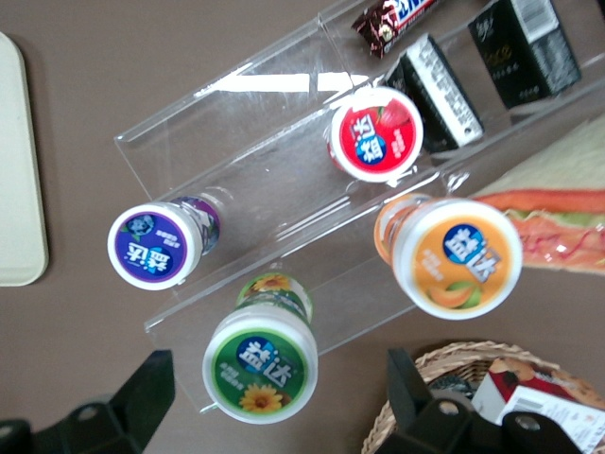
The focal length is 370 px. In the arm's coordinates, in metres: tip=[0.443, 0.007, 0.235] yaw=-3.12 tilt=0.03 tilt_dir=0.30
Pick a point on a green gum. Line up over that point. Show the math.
Green gum: pixel (262, 354)
Spot straight below the gripper: (286, 337)
Error right in the picture ≈ -0.011 m
Error up in the picture ≈ -0.008 m
Picture right, in the arm's axes = (cos(yaw), sin(yaw)) = (cos(-3.12), sin(-3.12)) = (-1.000, -0.022)
Picture up, in the arm's axes = (-sin(yaw), cos(yaw)) = (0.022, -1.000)
Move = error right × picture right + error up × picture up = -0.011 × (-1.000, -0.022) + (-0.008) × (0.022, -1.000) = (0.011, 0.008) m
New position = tip + move = (0.443, 0.007) + (0.011, 0.008) = (0.454, 0.015) m
Distance to move = √(0.011² + 0.008²) = 0.014 m
Lined up before moving (within 0.02 m)? 0.014 < 0.02, so yes
